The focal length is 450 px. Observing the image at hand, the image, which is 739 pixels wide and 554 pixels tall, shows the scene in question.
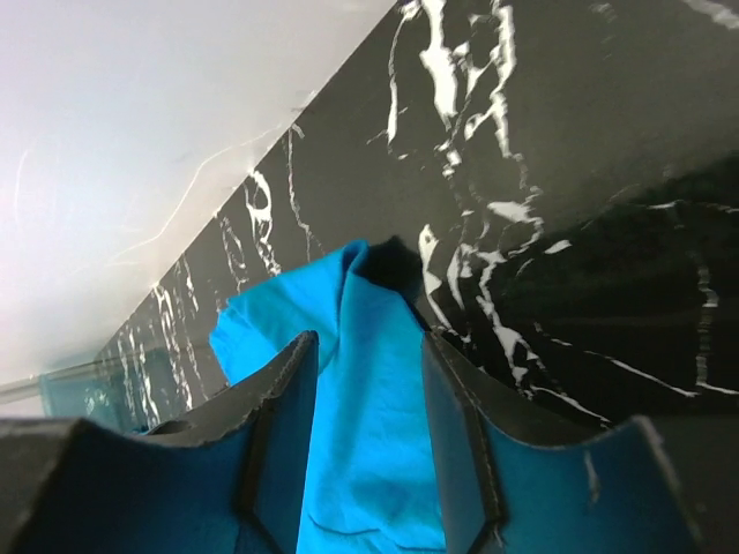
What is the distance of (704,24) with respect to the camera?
3.35 inches

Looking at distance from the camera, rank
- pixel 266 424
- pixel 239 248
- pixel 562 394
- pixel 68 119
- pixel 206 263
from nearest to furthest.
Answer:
1. pixel 266 424
2. pixel 562 394
3. pixel 68 119
4. pixel 239 248
5. pixel 206 263

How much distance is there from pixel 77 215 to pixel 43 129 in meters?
0.080

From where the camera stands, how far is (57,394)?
76.0 centimetres

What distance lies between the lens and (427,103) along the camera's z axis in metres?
0.138

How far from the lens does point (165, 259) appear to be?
0.334 metres

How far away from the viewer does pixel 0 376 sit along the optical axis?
2.137ft

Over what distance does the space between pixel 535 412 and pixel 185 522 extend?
0.059m

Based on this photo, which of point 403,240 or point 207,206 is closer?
point 403,240

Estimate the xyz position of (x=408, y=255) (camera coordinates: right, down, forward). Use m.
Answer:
(0.012, -0.009, 0.155)

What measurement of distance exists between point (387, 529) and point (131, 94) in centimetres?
17.8

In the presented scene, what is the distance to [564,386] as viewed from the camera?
11.8cm

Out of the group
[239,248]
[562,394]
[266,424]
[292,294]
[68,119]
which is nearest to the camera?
[266,424]

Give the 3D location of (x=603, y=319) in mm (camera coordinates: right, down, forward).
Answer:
(55, 9, 108)

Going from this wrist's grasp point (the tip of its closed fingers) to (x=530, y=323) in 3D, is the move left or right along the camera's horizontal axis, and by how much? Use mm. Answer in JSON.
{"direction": "right", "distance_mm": 44}

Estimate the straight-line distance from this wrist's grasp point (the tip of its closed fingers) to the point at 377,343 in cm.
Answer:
1.5

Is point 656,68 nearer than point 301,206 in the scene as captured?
Yes

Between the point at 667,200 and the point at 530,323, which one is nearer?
the point at 667,200

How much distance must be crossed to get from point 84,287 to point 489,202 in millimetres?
334

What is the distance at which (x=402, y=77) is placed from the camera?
0.144 metres

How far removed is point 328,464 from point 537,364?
11.1cm

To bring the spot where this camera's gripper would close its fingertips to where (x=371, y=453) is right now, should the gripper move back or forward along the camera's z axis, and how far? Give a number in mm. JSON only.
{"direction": "forward", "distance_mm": 27}

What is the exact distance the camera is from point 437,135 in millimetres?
138

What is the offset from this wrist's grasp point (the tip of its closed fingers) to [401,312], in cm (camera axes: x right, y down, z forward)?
(1.1, -0.9, 0.7)

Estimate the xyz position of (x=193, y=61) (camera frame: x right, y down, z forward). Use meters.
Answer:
(-0.057, -0.069, 0.141)

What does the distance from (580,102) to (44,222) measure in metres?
0.234

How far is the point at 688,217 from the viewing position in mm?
92
